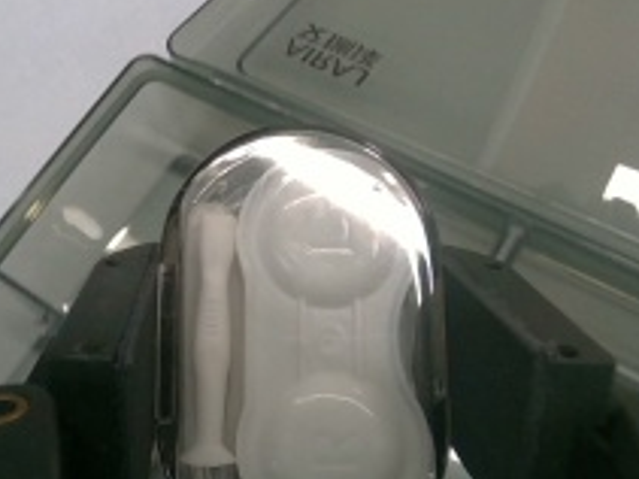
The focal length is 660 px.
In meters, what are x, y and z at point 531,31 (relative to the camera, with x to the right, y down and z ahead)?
(0.061, -0.061, 0.205)

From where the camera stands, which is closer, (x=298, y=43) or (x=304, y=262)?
(x=304, y=262)

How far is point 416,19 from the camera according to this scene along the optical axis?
0.675ft

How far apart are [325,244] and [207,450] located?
0.028 m

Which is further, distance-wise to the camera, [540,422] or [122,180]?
[122,180]

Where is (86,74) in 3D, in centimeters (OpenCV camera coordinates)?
(-7.7, -5.5, 21.1)

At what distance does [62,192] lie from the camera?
158 millimetres

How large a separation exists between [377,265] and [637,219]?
0.122 meters

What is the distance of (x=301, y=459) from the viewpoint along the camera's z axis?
0.249 ft

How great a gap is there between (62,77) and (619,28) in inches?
6.74

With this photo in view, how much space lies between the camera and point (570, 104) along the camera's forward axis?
194mm

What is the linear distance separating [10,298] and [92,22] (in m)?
0.107

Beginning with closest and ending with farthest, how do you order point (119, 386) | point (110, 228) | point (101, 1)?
point (119, 386) < point (110, 228) < point (101, 1)

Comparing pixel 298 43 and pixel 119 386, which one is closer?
pixel 119 386

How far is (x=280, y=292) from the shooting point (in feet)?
0.263

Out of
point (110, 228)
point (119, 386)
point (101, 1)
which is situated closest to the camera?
point (119, 386)

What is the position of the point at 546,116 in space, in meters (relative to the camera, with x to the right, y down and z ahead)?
(0.061, -0.034, 0.192)

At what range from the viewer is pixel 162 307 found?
8.6 centimetres

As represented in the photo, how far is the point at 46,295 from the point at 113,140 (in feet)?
0.151

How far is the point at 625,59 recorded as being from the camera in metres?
0.201

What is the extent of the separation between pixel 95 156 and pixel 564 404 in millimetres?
131

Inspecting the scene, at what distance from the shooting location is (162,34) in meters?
0.217

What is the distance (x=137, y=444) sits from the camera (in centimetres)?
7.2
